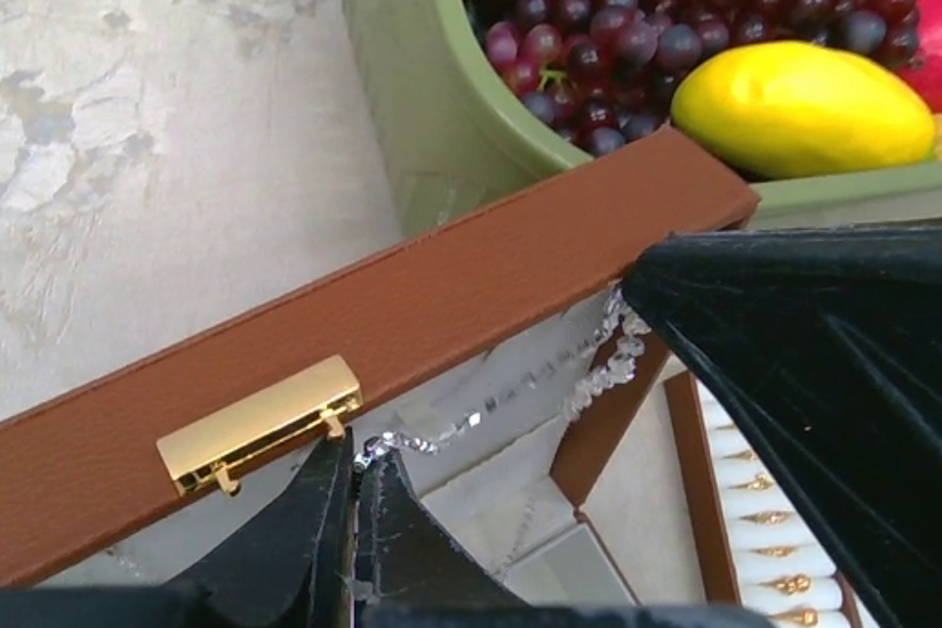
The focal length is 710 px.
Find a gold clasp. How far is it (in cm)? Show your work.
Location: (263, 424)
Edge pixels: (170, 479), (358, 385)
Apparent size = sqrt((358 - 170)^2 + (479 - 385)^2) = 210 px
Real size ≈ 3.4 cm
Distance from the camera = focal length * real size / apparent size = 710 * 3.4 / 210 = 11.5 cm
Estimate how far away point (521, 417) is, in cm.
20.2
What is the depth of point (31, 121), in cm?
36.0
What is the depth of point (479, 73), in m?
0.21
